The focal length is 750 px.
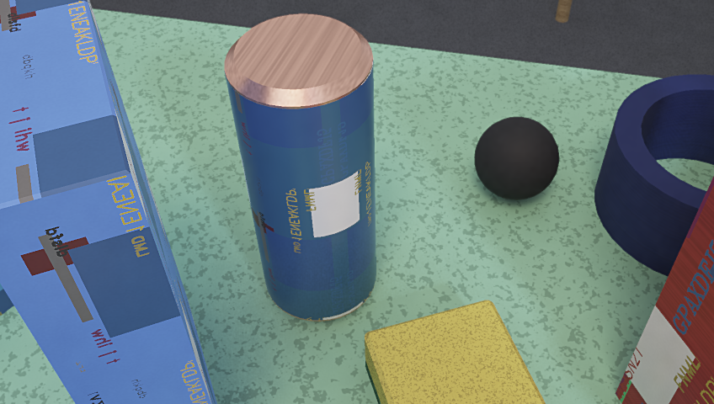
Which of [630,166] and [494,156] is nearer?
[630,166]

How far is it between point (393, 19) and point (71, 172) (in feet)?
5.147

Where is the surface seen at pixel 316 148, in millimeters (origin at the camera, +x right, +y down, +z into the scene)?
(-14, -19, 263)

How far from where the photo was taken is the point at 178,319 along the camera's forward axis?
0.207 meters

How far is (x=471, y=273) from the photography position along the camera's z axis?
1.185 feet

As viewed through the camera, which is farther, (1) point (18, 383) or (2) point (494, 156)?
(2) point (494, 156)

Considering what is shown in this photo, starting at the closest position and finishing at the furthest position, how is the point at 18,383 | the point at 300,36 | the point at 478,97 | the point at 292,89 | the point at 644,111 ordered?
the point at 292,89, the point at 300,36, the point at 18,383, the point at 644,111, the point at 478,97

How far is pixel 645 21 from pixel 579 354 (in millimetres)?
1494

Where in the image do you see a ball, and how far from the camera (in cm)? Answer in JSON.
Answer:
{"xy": [516, 158], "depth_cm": 36.3}

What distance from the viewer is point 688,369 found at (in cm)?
26.0

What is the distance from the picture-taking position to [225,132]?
0.437 m

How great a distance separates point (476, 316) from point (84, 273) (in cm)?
17.7

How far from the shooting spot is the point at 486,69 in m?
0.471

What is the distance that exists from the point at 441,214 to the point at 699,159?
0.148 meters

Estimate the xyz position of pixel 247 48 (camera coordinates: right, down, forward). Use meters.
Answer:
(-0.039, -0.054, 0.265)

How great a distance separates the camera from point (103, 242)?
0.177 metres

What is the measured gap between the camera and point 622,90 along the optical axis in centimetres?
45.3

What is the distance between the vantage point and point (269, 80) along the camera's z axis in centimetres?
25.2
